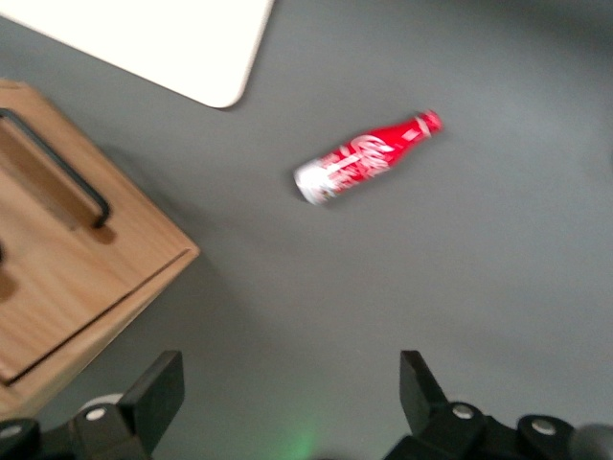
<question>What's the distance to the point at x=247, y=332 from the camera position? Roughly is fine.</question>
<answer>24 inches</answer>
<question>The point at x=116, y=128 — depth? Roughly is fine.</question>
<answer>21 inches</answer>
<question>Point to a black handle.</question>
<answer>x=64, y=165</answer>
